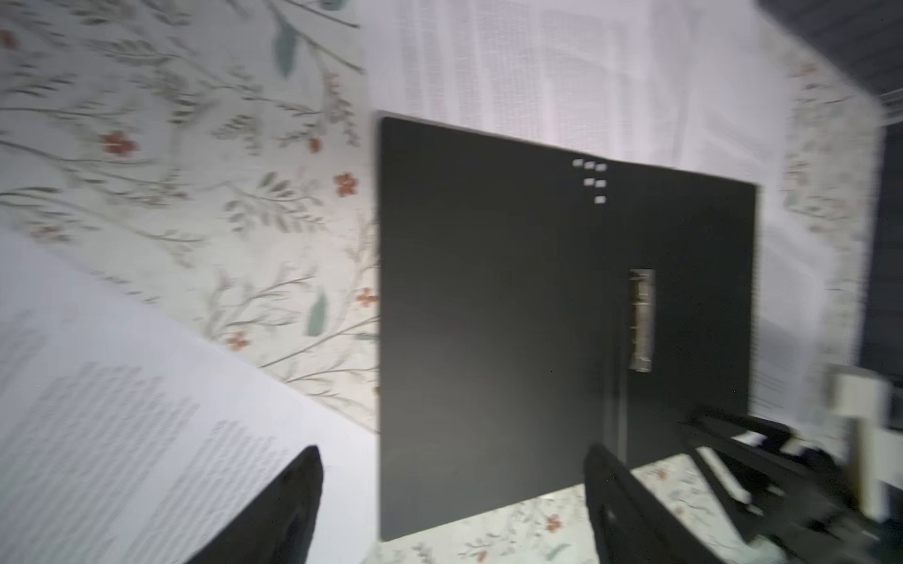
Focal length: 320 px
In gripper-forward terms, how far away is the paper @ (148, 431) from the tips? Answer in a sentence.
The paper @ (148, 431) lies ahead of the gripper tips, along the gripper axis, by 7.7 cm.
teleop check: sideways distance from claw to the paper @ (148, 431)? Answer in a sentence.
Laterally, the paper @ (148, 431) lies away from the gripper tips by 18.6 cm to the left.
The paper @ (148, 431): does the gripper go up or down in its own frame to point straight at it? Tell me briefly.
It's down in the gripper's frame.
